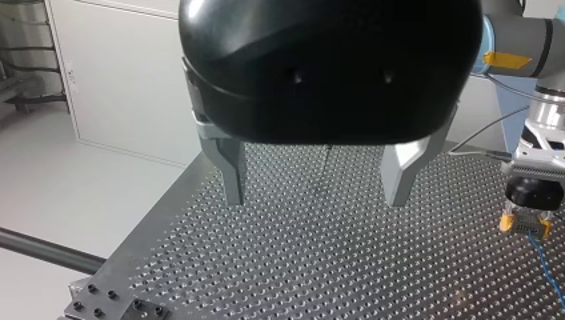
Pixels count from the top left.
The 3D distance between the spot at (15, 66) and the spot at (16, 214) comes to 3.1 feet.
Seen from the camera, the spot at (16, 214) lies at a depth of 5.3 feet.
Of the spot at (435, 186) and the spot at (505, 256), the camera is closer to the spot at (505, 256).
